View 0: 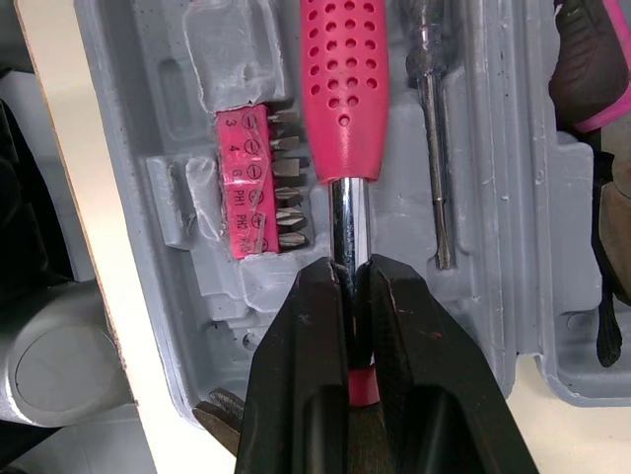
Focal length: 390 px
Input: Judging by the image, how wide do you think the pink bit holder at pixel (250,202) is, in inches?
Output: Around 0.7 inches across.
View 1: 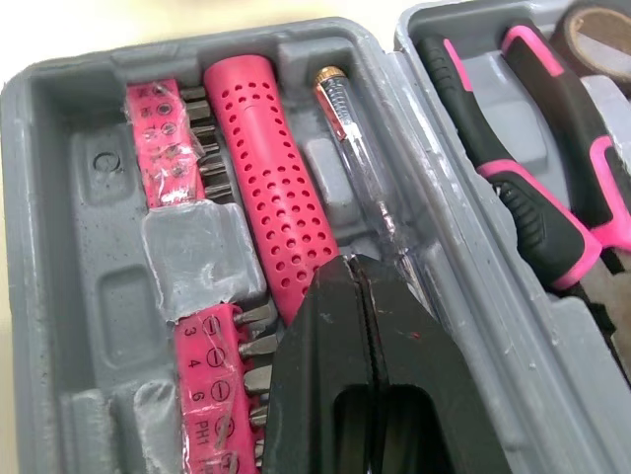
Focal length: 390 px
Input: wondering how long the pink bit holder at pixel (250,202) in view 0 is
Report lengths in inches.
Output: Roughly 1.8 inches at its longest.
